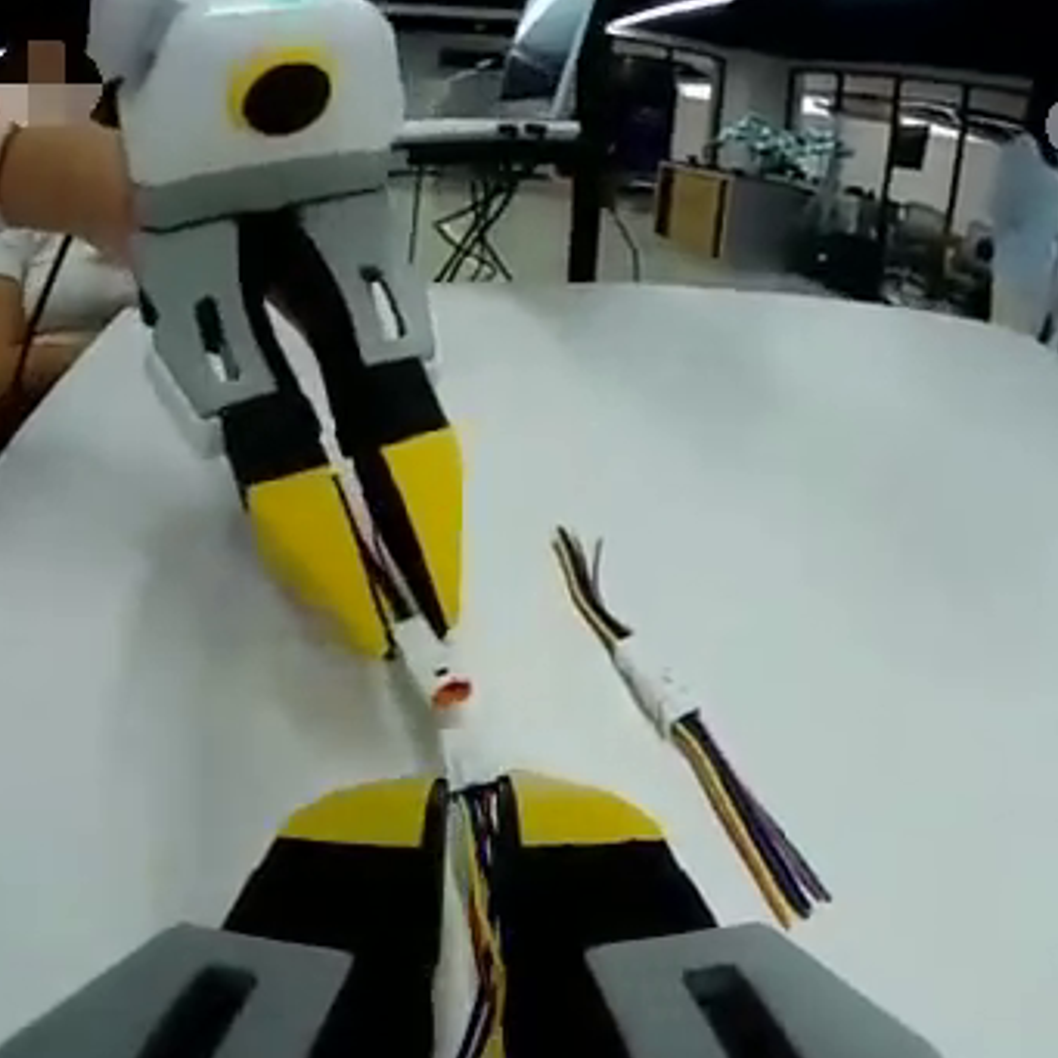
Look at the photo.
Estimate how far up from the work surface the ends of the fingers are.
I'd estimate 3.6cm.
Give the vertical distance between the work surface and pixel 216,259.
It's 11.5cm up.
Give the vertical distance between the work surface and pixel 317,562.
It's 5.4cm up.
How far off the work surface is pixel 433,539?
It's 5.2cm up.
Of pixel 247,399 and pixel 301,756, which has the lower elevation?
Pixel 301,756 is lower.
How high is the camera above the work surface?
It's 14.9cm up.
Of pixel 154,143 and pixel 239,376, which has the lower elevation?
Pixel 239,376 is lower.
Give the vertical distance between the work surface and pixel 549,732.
Its height is 0.0cm.
